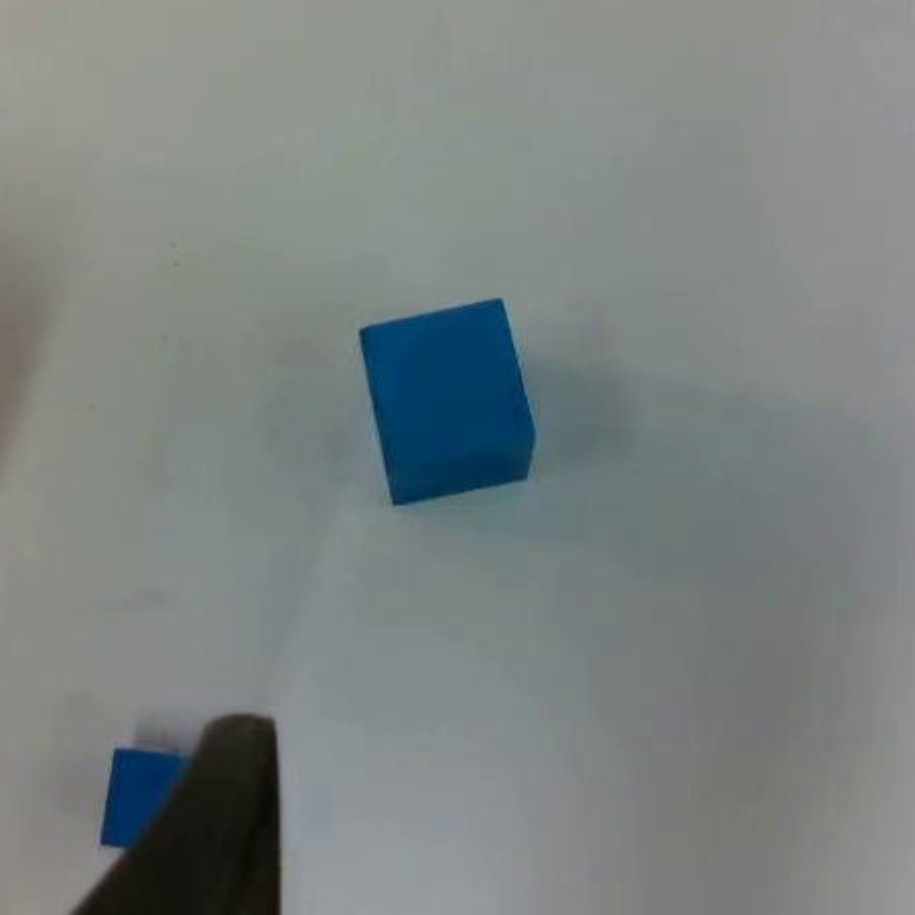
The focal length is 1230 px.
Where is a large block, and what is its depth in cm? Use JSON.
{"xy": [449, 400], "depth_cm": 39.9}
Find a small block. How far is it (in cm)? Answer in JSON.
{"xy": [143, 792], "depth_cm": 39.1}
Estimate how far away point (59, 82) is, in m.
0.515
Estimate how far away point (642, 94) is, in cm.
48.5
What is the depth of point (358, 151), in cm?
49.0
